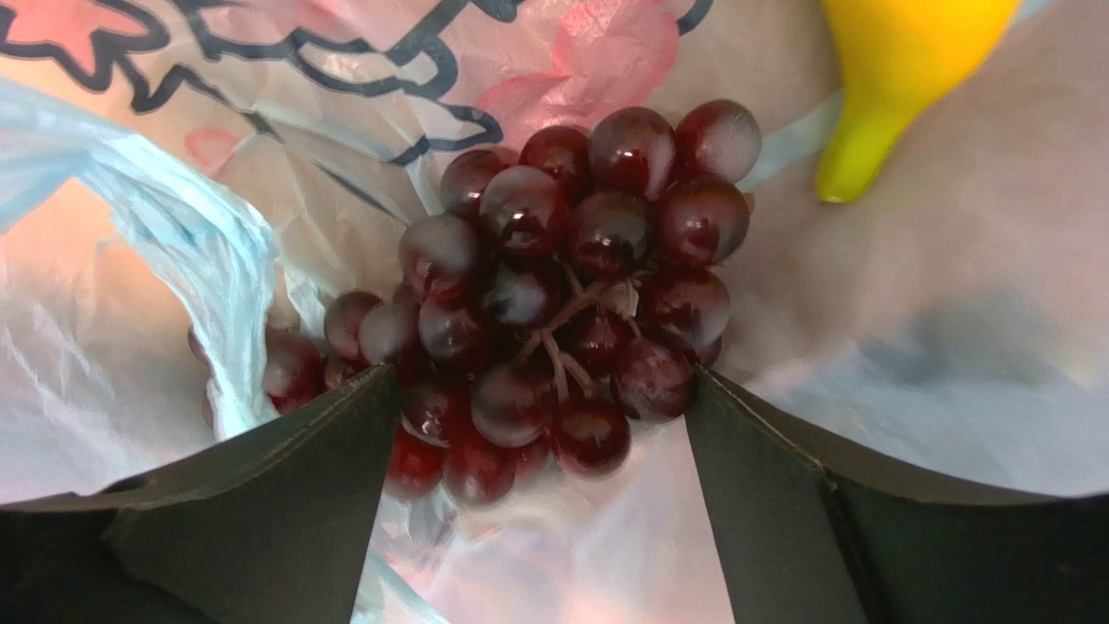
Query: If this photo were mirrored left-to-right, would the yellow banana appear on the right or left of the red fruit at (633, 135)?
Result: Left
Query: Counting objects from the left edge of the photo, would the red fruit at (633, 135) be counted before the yellow banana?
Result: Yes
